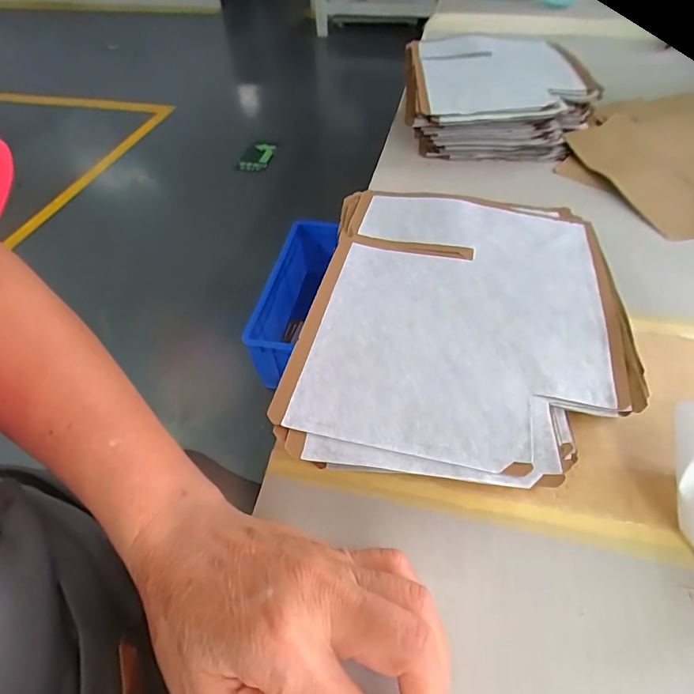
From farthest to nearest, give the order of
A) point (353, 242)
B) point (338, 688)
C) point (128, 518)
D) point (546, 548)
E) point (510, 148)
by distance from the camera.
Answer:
point (510, 148) → point (353, 242) → point (546, 548) → point (128, 518) → point (338, 688)

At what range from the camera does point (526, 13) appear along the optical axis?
795 mm

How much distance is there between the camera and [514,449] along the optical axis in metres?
0.234

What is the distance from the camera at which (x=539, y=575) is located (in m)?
0.227

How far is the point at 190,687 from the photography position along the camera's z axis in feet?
0.555

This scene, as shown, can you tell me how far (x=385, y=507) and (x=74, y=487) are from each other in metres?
0.161

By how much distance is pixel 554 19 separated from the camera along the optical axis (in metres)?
0.761

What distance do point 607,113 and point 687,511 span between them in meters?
0.491

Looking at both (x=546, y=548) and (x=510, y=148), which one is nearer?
(x=546, y=548)

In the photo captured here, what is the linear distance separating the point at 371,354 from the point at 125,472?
0.487 ft

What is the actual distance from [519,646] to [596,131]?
0.526 meters

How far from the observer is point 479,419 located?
0.245 meters

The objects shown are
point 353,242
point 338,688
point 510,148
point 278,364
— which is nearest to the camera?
point 338,688

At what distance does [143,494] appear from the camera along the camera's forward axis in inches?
8.47

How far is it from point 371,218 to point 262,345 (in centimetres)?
72.9

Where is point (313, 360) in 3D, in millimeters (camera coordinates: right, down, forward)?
(-21, 9, 275)

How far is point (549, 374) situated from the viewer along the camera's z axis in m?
0.264

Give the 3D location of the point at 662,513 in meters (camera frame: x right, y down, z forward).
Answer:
(0.174, 0.092, 0.247)

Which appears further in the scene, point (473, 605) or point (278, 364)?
point (278, 364)

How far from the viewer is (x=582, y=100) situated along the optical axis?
19.34 inches

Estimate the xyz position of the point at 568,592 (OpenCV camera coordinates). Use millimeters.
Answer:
(110, 122, 222)

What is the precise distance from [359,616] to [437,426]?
4.12 inches

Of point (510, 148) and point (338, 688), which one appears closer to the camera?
point (338, 688)
